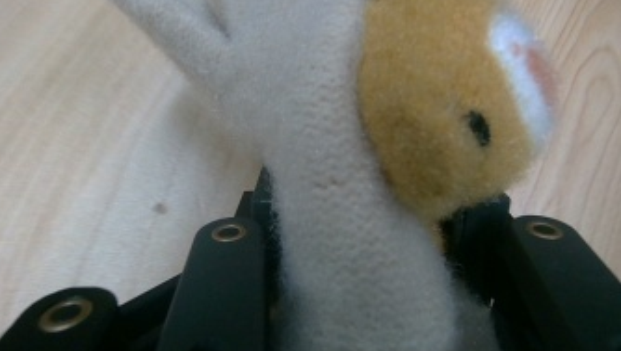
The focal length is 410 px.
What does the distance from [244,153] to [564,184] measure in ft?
0.355

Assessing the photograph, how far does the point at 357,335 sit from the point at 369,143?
0.110 feet

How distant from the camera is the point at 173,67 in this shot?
0.473ft

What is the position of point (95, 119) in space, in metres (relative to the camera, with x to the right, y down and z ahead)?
(-0.071, -0.018, 0.138)

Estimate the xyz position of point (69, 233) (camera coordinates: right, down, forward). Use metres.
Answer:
(-0.073, 0.017, 0.126)

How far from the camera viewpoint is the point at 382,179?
0.071 metres

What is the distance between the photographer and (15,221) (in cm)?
12.7

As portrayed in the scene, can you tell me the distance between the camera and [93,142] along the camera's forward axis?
135mm

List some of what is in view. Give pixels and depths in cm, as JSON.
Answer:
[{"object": "plush toy", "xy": [350, 234], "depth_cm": 7.0}]

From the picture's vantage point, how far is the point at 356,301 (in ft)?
0.229

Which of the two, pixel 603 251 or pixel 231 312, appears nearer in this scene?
pixel 231 312

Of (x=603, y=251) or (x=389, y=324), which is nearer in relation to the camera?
(x=389, y=324)

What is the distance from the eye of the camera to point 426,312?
2.77 inches

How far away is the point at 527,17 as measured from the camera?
0.153m

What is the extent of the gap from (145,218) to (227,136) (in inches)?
1.42

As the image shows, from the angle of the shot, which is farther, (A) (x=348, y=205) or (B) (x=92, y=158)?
(B) (x=92, y=158)

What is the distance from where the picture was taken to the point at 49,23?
0.149 metres

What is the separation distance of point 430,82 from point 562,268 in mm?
38
